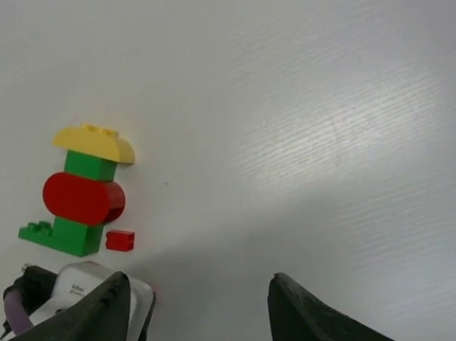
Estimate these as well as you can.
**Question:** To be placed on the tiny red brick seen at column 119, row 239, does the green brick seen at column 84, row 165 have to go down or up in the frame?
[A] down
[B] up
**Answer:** [A]

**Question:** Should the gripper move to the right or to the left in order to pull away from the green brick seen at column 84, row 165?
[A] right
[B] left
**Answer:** [A]

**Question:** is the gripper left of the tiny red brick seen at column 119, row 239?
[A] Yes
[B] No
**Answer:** [B]

